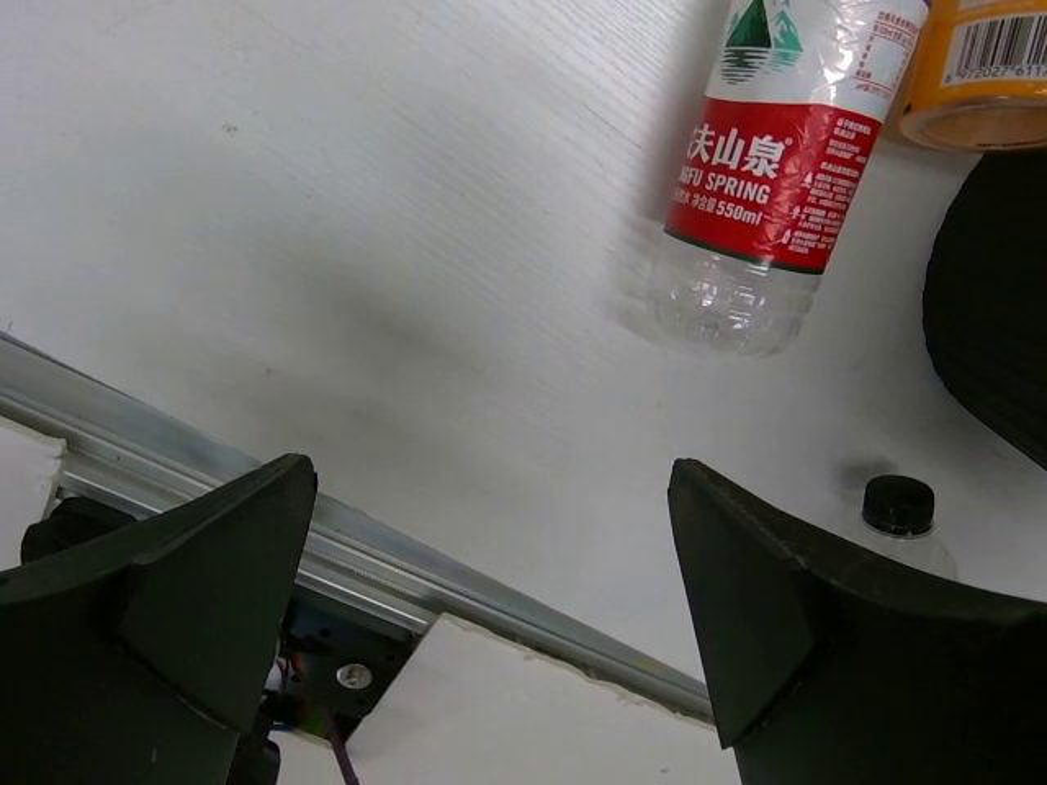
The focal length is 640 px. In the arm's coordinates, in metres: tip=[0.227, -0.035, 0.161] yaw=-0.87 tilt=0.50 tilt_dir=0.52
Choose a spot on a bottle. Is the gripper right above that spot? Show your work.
Bottle: at (805, 77)
Spot straight below the gripper: (470, 306)
Offset right in the image ≈ 0.108 m
Offset up in the image ≈ 0.089 m
Image right, in the arm's axes = (cos(yaw), sin(yaw)) = (cos(-0.87), sin(-0.87)) = (0.645, -0.764)
Image up, in the arm's axes = (-sin(yaw), cos(yaw)) = (0.764, 0.645)
Move = offset right * image right + offset up * image up = 0.108 * (0.645, -0.764) + 0.089 * (0.764, 0.645) = (0.138, -0.025) m
New position = tip + move = (0.227, -0.035) + (0.138, -0.025) = (0.365, -0.060) m
Length of the move = sqrt(0.138^2 + (-0.025)^2) = 0.140 m
Lined up (within 0.02 m)? 0.140 >= 0.02, so no
